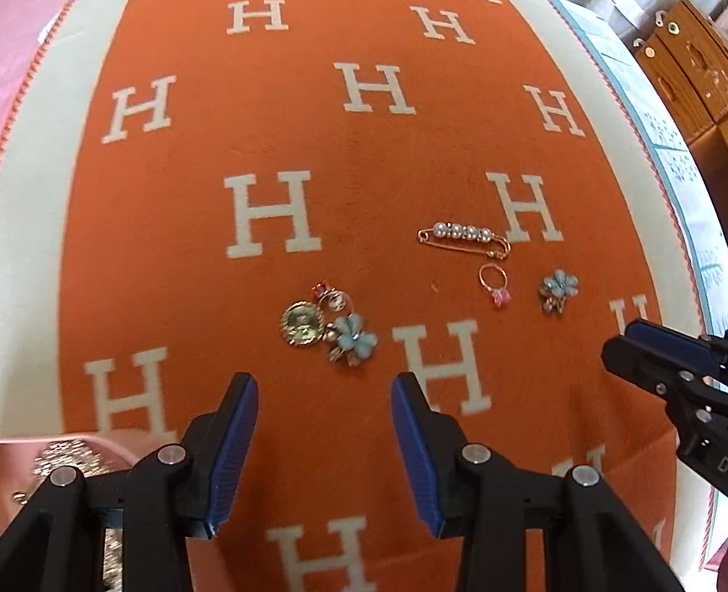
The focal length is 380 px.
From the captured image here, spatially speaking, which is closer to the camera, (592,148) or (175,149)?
(175,149)

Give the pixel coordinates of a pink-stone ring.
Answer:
(495, 285)

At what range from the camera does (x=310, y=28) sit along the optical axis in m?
0.218

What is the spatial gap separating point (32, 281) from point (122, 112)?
11.3 cm

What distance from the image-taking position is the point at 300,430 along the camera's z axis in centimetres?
15.6

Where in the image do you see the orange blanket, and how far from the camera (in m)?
(336,150), 0.194 m

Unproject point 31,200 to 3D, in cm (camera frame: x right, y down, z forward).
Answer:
(-19.0, -5.4, 15.3)

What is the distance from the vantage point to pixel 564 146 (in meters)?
0.232

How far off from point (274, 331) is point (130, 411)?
0.077 m

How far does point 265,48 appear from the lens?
0.206 meters

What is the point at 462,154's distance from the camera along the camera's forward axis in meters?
0.209

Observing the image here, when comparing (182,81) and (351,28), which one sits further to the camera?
(351,28)

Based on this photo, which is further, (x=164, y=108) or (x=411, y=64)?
(x=411, y=64)

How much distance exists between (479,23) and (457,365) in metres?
0.282

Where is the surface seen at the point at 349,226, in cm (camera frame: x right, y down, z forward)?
(-0.7, -3.4, 18.4)

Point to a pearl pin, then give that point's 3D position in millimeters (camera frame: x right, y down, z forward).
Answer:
(459, 232), at (50, -32, 193)

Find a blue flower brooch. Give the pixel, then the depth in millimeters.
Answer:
(351, 344), 169 millimeters

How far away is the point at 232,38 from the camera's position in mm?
205

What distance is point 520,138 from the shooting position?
0.224 m

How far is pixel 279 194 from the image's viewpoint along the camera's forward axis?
18.1 cm

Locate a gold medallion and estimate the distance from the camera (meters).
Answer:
(302,323), 0.167 meters

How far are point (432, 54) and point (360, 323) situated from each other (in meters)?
0.200
